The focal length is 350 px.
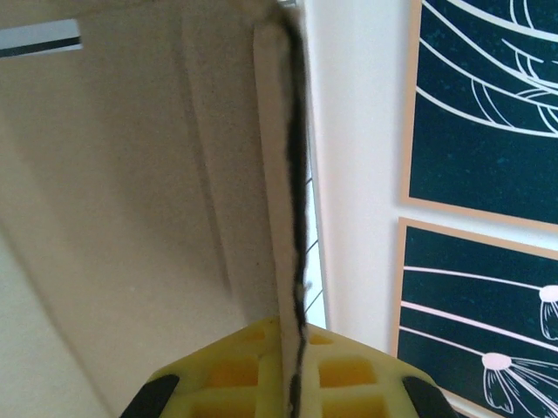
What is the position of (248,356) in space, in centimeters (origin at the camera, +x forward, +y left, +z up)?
(7.2, 0.6, -3.1)

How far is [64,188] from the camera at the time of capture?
127mm

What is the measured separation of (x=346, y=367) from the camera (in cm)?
7.2

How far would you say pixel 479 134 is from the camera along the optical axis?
1.130 feet

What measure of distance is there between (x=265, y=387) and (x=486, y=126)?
36.4 centimetres

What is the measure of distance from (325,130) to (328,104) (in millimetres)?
32

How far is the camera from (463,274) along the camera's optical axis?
0.436 meters

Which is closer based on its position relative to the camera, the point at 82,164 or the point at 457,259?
the point at 82,164

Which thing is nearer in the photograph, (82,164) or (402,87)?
(82,164)

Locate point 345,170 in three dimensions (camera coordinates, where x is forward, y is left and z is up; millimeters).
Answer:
(455, -90, 54)

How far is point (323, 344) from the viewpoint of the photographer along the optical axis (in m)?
0.076

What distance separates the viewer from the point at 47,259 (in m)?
0.140

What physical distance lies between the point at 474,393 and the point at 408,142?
0.417 m

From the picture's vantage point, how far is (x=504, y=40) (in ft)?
0.975

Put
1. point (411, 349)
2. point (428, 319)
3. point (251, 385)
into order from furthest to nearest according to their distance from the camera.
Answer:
point (411, 349) → point (428, 319) → point (251, 385)

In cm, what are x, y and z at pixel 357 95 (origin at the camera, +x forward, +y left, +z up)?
(39.5, -9.3, 13.3)

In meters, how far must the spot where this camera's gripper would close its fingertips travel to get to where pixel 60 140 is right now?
0.105

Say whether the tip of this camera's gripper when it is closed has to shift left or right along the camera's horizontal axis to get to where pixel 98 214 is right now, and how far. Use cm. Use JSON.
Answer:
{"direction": "left", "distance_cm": 6.8}

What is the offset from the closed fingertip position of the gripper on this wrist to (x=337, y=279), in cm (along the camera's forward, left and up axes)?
(47.9, -9.9, -7.9)

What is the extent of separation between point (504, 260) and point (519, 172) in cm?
11.2

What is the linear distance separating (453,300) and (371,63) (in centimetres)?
32.8

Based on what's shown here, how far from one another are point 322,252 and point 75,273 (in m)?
0.411

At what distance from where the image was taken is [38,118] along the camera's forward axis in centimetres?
12.5

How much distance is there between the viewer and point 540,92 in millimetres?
300

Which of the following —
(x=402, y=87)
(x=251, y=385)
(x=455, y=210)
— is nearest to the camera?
(x=251, y=385)

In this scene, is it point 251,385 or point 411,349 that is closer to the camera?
point 251,385

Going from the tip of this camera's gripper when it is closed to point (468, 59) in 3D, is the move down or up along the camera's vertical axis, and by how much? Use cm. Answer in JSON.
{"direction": "up", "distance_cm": 17.6}
